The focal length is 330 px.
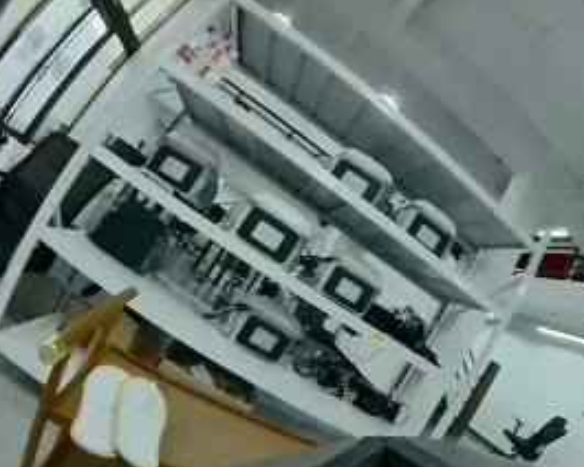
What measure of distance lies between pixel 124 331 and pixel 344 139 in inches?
58.98

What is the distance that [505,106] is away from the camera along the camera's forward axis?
2.030 meters

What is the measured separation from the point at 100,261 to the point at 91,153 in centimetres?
42.8

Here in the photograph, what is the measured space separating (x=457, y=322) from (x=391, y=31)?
193.4 cm

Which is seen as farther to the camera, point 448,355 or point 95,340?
point 448,355

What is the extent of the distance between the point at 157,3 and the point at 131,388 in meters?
7.460

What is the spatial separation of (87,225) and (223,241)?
2.632ft

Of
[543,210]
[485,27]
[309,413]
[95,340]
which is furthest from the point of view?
[543,210]

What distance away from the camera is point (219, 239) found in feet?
4.232

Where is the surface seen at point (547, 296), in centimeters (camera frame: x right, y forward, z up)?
(392.9, 414.3, -91.1)

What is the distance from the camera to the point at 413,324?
1.596 meters

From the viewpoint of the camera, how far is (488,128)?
6.841 feet

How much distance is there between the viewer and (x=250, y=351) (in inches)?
57.46

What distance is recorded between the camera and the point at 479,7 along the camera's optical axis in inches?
64.02

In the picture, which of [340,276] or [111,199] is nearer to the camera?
[340,276]

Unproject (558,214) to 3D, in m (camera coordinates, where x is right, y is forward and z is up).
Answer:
(2.064, 2.108, 0.210)

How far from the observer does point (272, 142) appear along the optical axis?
1325 millimetres

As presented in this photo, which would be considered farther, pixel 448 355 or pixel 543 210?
pixel 543 210

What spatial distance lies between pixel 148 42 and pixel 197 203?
6.612 m

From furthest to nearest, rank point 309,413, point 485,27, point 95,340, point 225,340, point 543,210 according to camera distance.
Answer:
point 543,210
point 485,27
point 225,340
point 309,413
point 95,340

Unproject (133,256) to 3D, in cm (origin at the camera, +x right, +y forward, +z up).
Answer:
(-71.6, 151.0, -9.1)

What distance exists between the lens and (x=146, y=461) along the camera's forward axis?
0.418 meters

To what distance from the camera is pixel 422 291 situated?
6.931 ft
